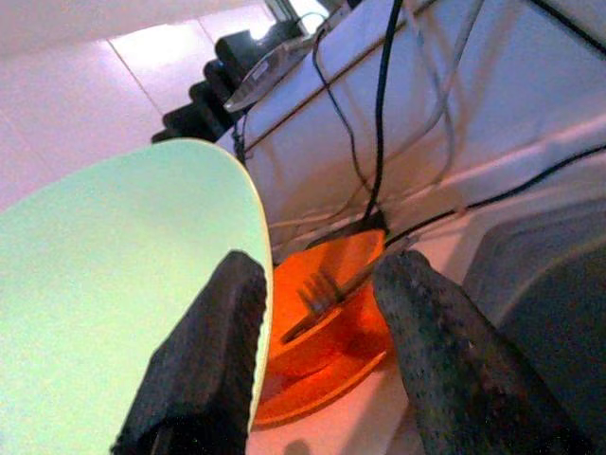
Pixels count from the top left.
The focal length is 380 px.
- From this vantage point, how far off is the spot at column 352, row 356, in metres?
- 0.293 metres
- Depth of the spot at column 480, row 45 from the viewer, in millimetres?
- 307 millimetres
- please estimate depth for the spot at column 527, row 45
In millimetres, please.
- 290 millimetres
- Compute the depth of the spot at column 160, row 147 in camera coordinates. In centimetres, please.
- 18.5 centimetres
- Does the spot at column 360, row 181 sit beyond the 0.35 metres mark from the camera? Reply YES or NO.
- YES
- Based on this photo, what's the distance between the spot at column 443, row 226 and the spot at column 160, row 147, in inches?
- 12.0 inches
